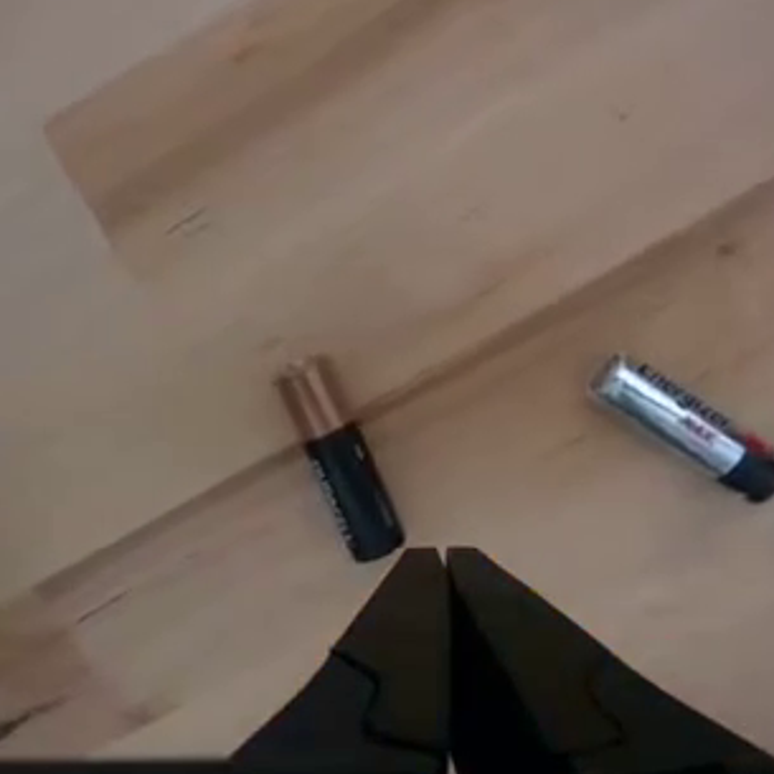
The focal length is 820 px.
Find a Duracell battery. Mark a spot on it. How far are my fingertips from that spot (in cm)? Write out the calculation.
Where the fingertips would meet: pixel (437, 587), depth ≈ 11.0 cm
Duracell battery: pixel (308, 384), depth ≈ 19.5 cm
Ahead = object depth − fingertip depth = 19.5 − 11.0 = 8.5 cm
Right of the fingertips ≈ -2.3 cm
Down from the fingertips ≈ -3.3 cm
Total distance = √(ahead² + right² + down²) = √(8.5² + (-2.3)² + (-3.3)²) = 9.4 cm
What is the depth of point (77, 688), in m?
0.21
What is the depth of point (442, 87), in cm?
18.7
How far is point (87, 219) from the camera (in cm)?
19.0
